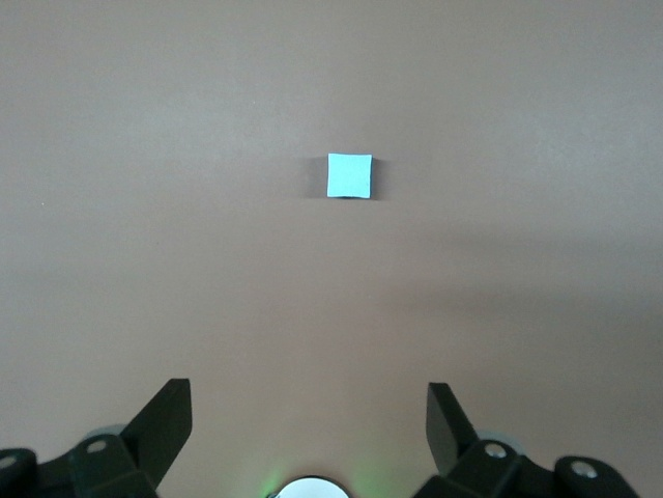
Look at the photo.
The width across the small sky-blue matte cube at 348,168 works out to 0.057m.
